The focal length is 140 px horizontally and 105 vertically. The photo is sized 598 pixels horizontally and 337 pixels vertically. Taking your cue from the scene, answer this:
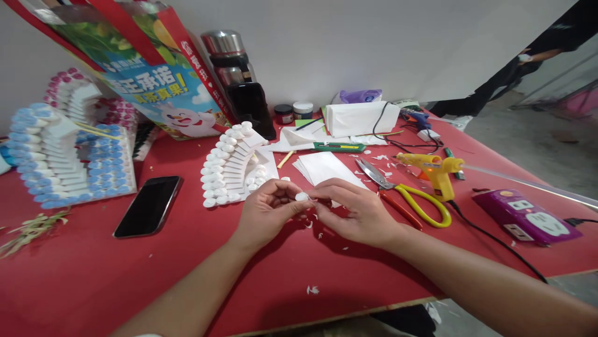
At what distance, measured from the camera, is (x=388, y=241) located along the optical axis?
0.166 m

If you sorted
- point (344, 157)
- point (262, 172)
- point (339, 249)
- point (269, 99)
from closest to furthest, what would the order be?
point (339, 249), point (262, 172), point (344, 157), point (269, 99)

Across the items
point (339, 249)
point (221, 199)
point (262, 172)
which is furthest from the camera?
point (262, 172)

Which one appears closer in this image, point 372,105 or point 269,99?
point 372,105

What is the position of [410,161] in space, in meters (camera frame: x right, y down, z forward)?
(0.222, -0.018, 0.283)

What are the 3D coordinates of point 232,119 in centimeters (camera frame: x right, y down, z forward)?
(-17.5, -17.5, 38.8)

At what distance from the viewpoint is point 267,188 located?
198 mm

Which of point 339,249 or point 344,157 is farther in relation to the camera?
point 344,157

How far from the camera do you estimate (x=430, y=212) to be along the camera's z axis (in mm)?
254

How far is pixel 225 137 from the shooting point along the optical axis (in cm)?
29.1

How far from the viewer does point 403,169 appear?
32.0 cm

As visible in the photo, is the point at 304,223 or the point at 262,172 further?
the point at 262,172

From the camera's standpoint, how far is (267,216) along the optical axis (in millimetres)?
183

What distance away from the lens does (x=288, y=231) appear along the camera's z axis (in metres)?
0.243

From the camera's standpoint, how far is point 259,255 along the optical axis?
0.730ft

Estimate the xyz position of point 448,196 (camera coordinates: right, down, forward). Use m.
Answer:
(0.262, 0.063, 0.250)

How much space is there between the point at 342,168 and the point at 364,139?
0.471ft

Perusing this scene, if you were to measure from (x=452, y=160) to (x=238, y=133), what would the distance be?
0.368m

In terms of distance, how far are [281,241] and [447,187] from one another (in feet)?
1.008

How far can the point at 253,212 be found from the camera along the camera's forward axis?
18.7 centimetres

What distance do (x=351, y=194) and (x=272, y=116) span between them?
0.391 meters

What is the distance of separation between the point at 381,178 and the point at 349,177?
0.065 metres

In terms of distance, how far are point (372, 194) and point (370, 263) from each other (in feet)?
0.474
